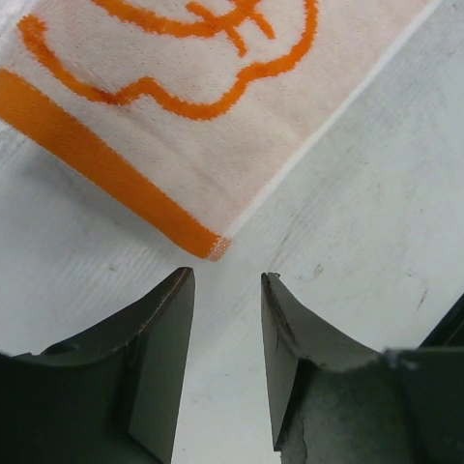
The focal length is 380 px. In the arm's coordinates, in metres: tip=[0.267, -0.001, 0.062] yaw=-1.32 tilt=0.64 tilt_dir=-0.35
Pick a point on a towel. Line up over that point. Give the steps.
Towel: at (186, 105)
Going straight down, the gripper lands at: (192, 238)
Error right in the image ≈ -0.002 m
Error up in the image ≈ 0.062 m
Image right, in the arm's axes = (cos(yaw), sin(yaw)) = (cos(-1.32), sin(-1.32)) = (0.248, -0.969)
Image up, in the arm's axes = (-sin(yaw), cos(yaw)) = (0.969, 0.248)
Move = error right · image right + error up · image up = -0.002 · (0.248, -0.969) + 0.062 · (0.969, 0.248) = (0.060, 0.017) m
Goal = tip + move = (0.267, -0.001) + (0.060, 0.017) = (0.327, 0.016) m
Distance to move = √(0.060² + 0.017²) = 0.062 m
Lined up to begin with (within 0.02 m)? 0.062 ≥ 0.02, so no
